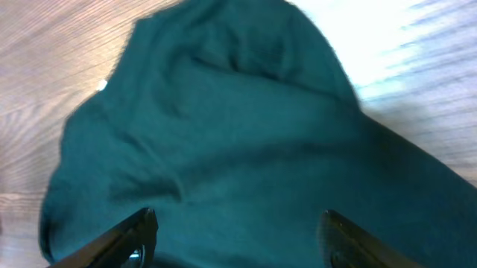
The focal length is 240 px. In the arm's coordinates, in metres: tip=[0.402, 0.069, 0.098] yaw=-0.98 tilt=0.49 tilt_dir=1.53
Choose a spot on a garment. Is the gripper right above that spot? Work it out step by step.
Garment: at (224, 137)
Spot straight below the gripper: (289, 159)
Error right in the picture ≈ -0.058 m
Error up in the picture ≈ 0.014 m
Picture right, in the arm's axes = (cos(yaw), sin(yaw)) = (cos(-0.98), sin(-0.98)) = (0.557, -0.830)
Picture up, in the arm's axes = (-sin(yaw), cos(yaw)) = (0.830, 0.557)
Move = error right × picture right + error up × picture up = -0.058 × (0.557, -0.830) + 0.014 × (0.830, 0.557) = (-0.021, 0.056) m
New position = tip + move = (0.402, 0.069) + (-0.021, 0.056) = (0.381, 0.125) m
Length of the move = √((-0.021)² + 0.056²) = 0.060 m
Lined up (within 0.02 m)? 0.060 ≥ 0.02, so no
